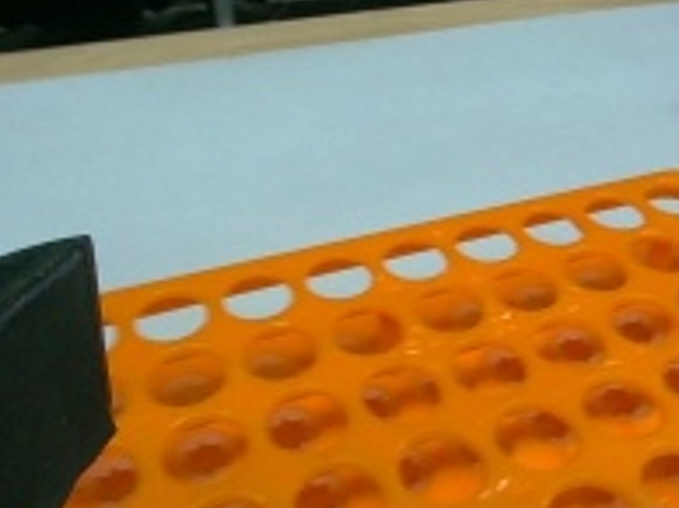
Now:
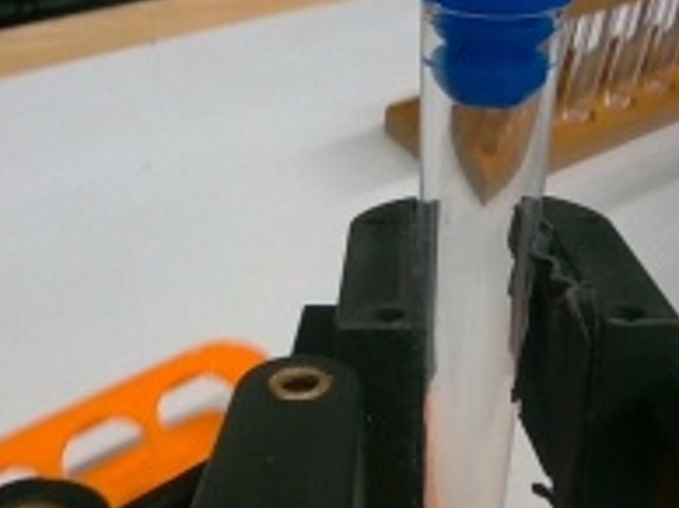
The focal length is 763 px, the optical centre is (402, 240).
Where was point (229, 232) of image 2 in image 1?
[621, 148]
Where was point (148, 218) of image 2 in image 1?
[556, 131]
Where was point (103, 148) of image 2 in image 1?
[510, 84]
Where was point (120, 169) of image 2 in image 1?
[527, 99]
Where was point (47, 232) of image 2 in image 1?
[480, 131]
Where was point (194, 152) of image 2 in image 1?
[583, 93]
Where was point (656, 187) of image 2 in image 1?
out of view
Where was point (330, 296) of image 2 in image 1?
out of view
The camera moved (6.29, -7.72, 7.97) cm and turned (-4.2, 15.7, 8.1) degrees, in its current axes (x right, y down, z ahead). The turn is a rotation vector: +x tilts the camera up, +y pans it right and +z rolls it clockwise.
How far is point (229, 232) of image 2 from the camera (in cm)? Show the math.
Same point in image 1: (621, 148)
Lens distortion: small
Corrected for the turn = (621, 148) rotated by (4.2, -15.7, -8.1) degrees = (390, 80)
Parallax in x = 390 - 229 = 161 px
Pixels from centre = 390 - 402 = -12 px
Depth = (focal length * move right - pixels from centre * move ahead) / parallax = (763 * 6.29 - (-12) * 7.97) / 161 = (4799.27 - (-95.64)) / 161 = 4894.91 / 161 = 30.4 cm
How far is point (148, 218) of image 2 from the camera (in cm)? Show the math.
Same point in image 1: (556, 131)
Lens distortion: small
Corrected for the turn = (556, 131) rotated by (4.2, -15.7, -8.1) degrees = (325, 69)
Parallax in x = 325 - 148 = 177 px
Pixels from centre = 325 - 402 = -77 px
Depth = (focal length * move right - pixels from centre * move ahead) / parallax = (763 * 6.29 - (-77) * 7.97) / 177 = (4799.27 - (-613.69)) / 177 = 5412.96 / 177 = 30.6 cm
